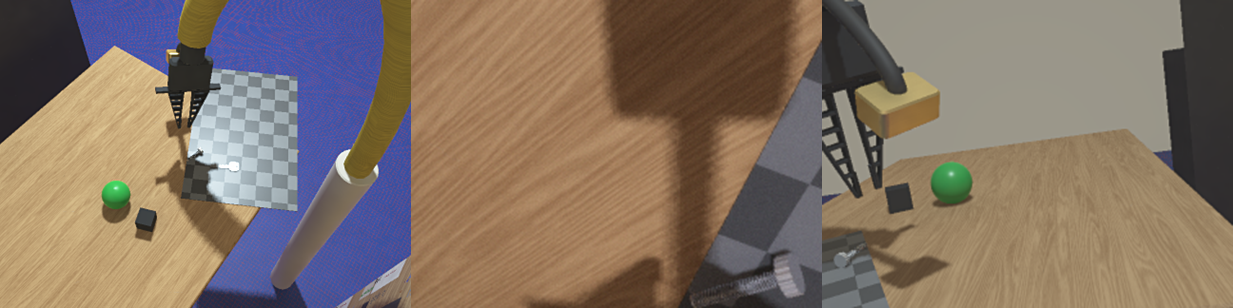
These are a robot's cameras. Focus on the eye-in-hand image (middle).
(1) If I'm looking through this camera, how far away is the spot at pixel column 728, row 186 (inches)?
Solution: Approximately 6.8 inches.
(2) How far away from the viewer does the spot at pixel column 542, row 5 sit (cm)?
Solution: About 15.3 centimeters.
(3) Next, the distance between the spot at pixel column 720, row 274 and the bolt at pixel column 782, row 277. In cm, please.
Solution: Straight line: 2.9 centimeters.
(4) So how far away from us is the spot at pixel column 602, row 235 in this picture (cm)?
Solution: Maybe 20.0 centimeters.
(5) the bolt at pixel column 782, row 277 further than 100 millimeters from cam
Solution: yes
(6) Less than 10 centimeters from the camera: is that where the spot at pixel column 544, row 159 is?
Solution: no
